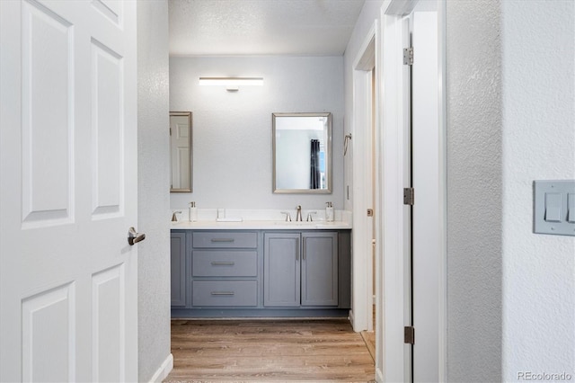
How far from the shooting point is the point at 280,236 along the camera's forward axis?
3322mm

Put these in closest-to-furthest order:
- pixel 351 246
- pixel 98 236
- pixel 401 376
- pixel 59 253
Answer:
1. pixel 59 253
2. pixel 98 236
3. pixel 401 376
4. pixel 351 246

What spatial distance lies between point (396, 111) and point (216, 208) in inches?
90.5

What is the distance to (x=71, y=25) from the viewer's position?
1093mm

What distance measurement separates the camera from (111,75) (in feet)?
4.34

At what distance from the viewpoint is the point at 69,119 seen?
108cm

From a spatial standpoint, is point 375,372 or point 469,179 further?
point 375,372

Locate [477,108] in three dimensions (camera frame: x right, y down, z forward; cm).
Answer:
(51, -22, 101)

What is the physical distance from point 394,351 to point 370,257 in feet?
3.50

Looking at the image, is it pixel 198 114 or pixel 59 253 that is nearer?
pixel 59 253

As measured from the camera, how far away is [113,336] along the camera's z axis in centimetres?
133

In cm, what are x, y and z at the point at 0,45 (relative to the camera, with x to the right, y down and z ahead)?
(-63, -32, 83)

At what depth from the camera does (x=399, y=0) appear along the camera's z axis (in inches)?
73.5

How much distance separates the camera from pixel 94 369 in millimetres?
1208

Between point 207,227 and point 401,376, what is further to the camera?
point 207,227

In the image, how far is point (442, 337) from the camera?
1246mm

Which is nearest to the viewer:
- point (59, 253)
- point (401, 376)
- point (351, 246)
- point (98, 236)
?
point (59, 253)

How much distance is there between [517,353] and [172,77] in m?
3.76

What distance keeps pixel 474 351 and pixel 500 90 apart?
27.1 inches

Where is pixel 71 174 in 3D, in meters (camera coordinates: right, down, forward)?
(-0.63, -0.05, 1.10)

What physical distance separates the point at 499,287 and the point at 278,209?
3.00 metres

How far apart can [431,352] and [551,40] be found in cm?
168

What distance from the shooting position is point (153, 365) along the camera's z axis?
6.88ft
